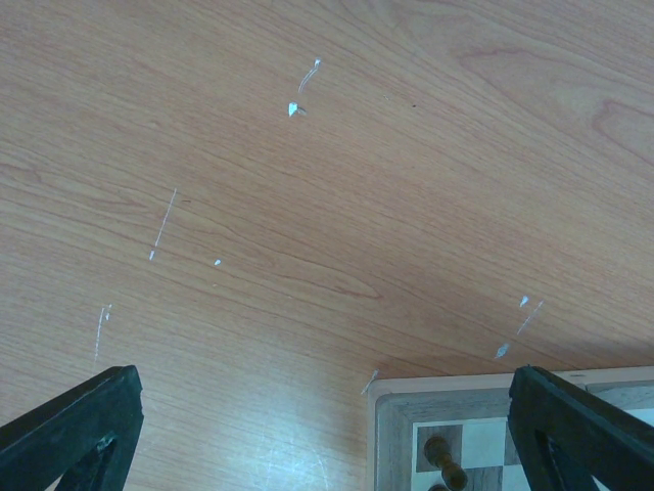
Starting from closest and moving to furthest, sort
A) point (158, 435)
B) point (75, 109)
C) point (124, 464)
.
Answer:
1. point (124, 464)
2. point (75, 109)
3. point (158, 435)

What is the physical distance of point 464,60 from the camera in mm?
262

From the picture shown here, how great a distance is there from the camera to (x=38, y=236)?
23.7 centimetres

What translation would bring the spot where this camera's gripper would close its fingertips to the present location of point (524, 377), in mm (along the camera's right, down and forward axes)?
(45, -5, -6)

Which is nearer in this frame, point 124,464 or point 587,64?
point 124,464

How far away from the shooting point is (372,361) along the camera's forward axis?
27.0 cm

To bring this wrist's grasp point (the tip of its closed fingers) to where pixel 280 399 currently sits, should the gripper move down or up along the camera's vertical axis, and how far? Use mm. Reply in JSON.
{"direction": "down", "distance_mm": 66}

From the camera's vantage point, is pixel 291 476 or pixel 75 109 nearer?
pixel 75 109

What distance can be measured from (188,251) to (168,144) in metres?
0.066

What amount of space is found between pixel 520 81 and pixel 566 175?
0.073 m

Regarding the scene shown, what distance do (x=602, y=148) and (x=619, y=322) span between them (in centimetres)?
12.8

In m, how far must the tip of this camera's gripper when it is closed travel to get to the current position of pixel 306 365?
0.175

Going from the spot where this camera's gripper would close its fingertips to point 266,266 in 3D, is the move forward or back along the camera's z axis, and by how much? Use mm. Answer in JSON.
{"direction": "forward", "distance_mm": 161}

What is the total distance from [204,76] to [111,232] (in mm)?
111

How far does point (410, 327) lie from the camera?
27.2 cm

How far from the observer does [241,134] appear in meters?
0.248

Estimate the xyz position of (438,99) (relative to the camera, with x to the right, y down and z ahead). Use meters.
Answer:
(0.076, -0.097, 0.262)

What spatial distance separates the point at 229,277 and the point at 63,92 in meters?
0.146

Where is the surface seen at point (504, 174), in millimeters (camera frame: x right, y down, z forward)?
(124, -50, 272)

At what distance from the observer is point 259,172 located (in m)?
0.251

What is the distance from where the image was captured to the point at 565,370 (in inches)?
11.34

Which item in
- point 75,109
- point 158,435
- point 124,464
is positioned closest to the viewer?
point 124,464

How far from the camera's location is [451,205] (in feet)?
0.881

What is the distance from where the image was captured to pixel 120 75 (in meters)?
0.236

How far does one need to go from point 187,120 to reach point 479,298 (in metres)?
0.225

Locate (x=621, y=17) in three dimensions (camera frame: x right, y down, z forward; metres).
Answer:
(0.206, -0.159, 0.274)
